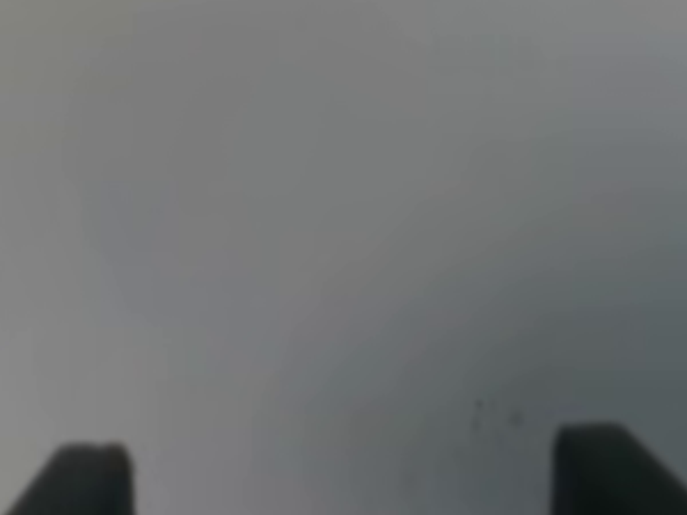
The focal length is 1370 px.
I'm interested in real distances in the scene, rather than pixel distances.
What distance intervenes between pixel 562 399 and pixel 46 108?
0.486ft

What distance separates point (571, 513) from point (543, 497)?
234 millimetres

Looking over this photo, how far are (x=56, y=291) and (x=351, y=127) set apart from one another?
0.086 m

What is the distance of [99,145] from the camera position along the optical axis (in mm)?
348

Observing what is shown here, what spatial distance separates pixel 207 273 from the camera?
34.3 cm

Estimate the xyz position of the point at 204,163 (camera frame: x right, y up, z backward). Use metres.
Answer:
(-0.035, 0.024, -0.349)

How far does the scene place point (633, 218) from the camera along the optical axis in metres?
0.358

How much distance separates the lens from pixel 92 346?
0.337 m

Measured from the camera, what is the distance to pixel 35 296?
33.8 centimetres

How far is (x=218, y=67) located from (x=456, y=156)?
0.217 feet

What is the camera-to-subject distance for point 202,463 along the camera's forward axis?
0.334m

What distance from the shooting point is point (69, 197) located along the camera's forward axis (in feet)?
1.128

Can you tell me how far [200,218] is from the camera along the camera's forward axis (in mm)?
346

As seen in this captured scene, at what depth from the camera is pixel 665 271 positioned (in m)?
0.356

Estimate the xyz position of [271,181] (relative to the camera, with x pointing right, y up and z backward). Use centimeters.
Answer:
(-1.8, 1.9, -35.0)

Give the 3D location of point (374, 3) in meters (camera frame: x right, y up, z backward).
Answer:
(0.008, 0.067, -0.363)

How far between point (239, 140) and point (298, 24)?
3.6 centimetres
